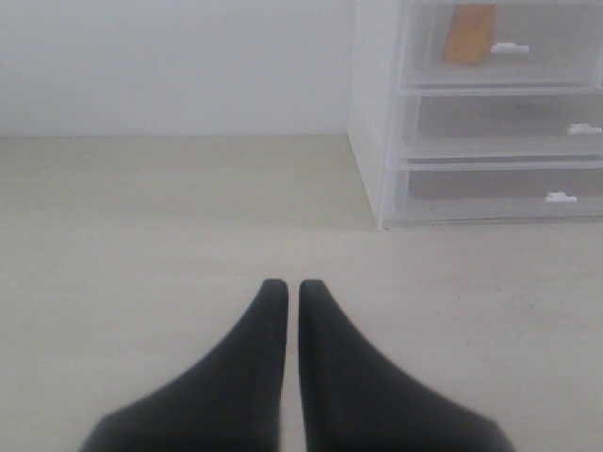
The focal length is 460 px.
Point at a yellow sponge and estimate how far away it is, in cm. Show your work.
Position in the image: (468, 35)
Endpoints: (449, 32), (493, 36)
Size in the image = sqrt((493 - 449)^2 + (36 - 32)^2) = 44 px
Actual size ≈ 3.8 cm
Distance from the camera = focal length * actual size / size in the image = 460 * 3.8 / 44 = 39.7 cm
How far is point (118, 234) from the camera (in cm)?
49.1
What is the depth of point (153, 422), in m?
0.06
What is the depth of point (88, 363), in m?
0.35
